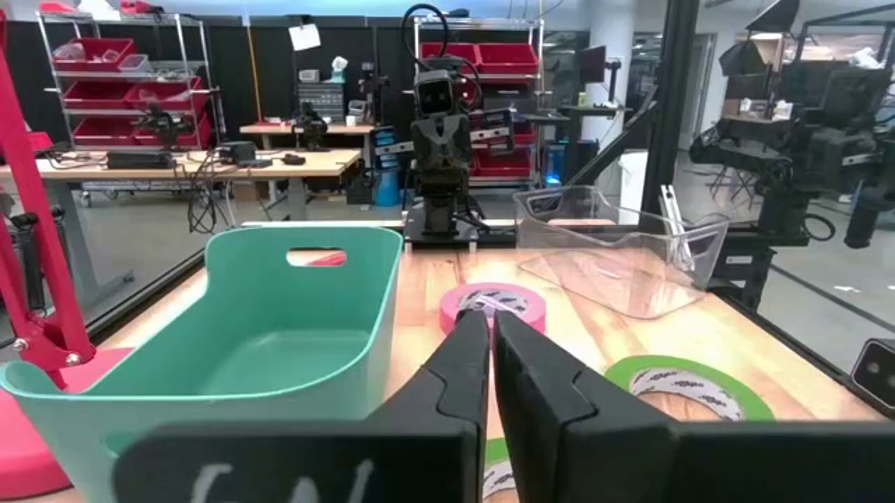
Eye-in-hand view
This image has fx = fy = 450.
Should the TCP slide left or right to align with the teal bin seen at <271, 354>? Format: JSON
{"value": "left"}

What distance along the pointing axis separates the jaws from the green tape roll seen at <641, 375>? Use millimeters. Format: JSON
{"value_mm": 233}

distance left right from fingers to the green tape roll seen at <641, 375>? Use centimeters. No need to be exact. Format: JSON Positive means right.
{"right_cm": 15}

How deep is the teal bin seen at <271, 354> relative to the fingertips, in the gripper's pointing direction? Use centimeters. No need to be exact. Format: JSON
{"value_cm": 29}

